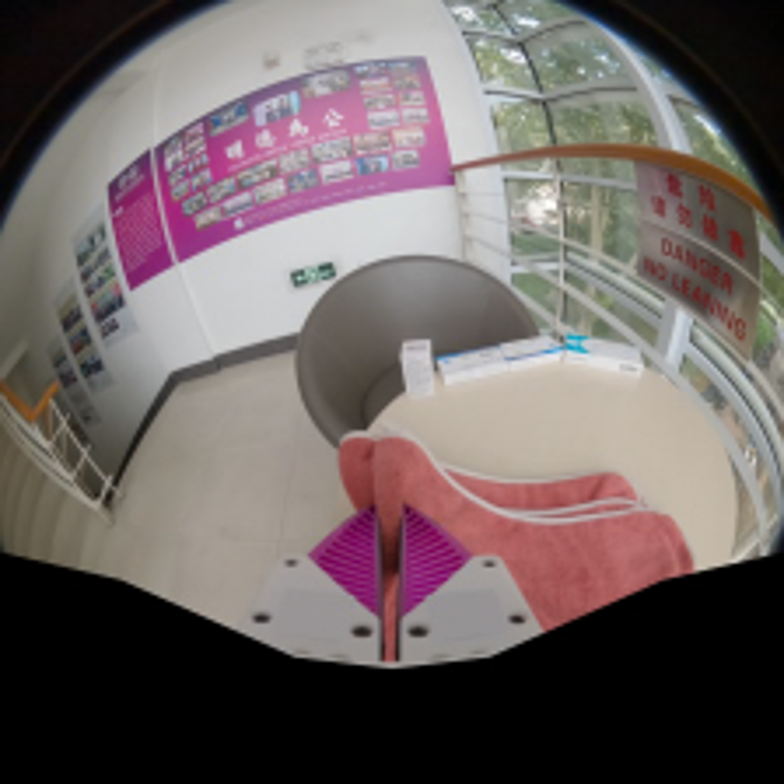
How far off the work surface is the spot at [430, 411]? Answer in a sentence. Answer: Measured up from the work surface, the spot at [430, 411] is at 0.0 cm.
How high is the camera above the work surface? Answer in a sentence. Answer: The lens's height over the work surface is 29.5 cm.
